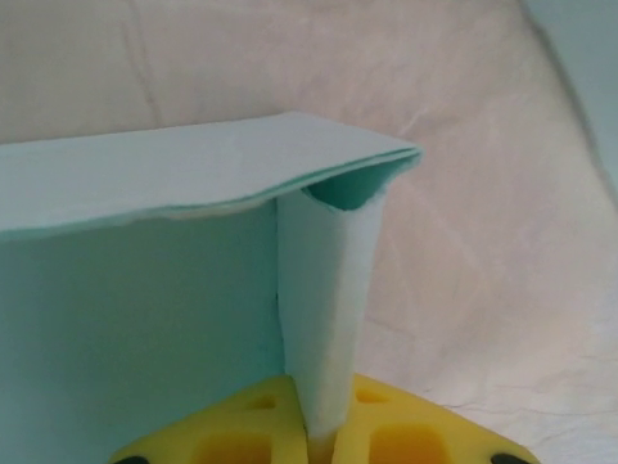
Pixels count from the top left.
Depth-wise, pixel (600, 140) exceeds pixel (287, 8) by 2.4 inches.
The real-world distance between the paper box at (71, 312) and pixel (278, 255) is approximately 1.5 inches.
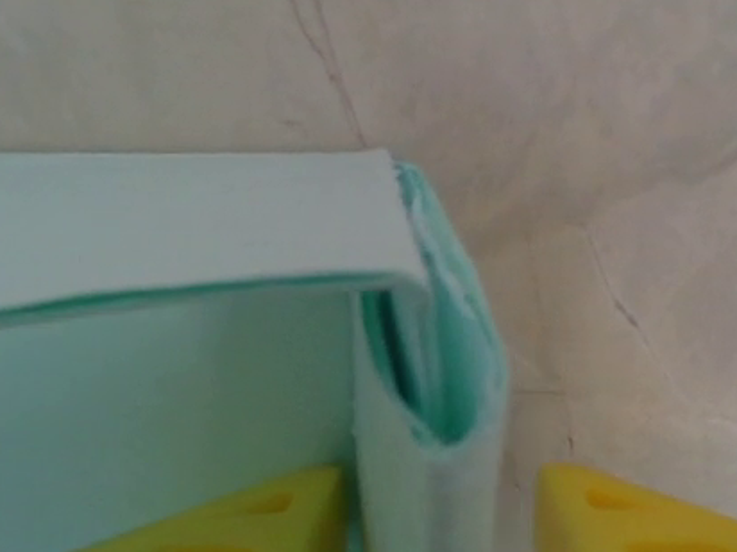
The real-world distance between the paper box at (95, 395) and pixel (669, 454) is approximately 3.0 inches.
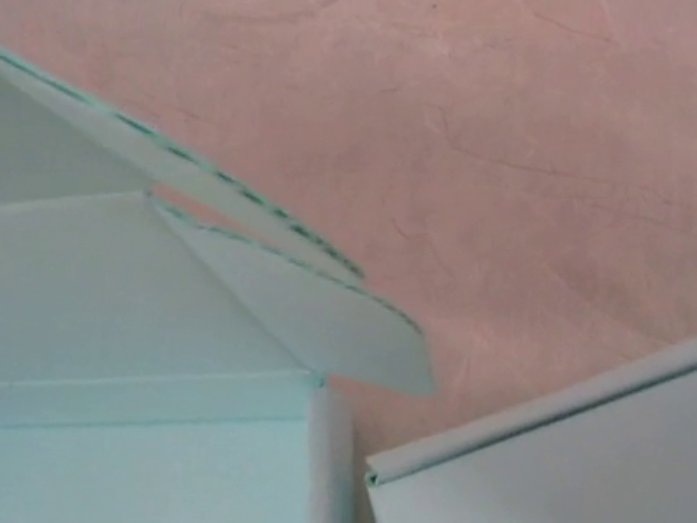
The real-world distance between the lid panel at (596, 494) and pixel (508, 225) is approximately 4.2 inches.
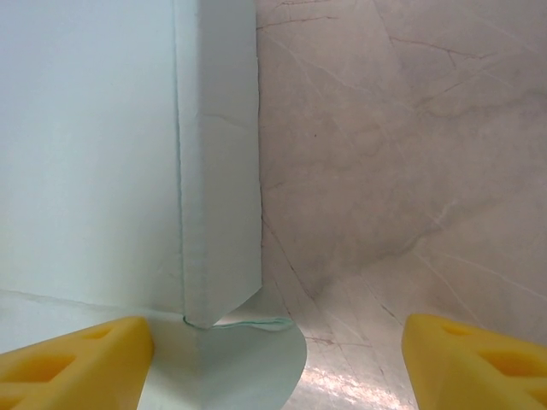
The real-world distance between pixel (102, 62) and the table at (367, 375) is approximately 5.1 inches.
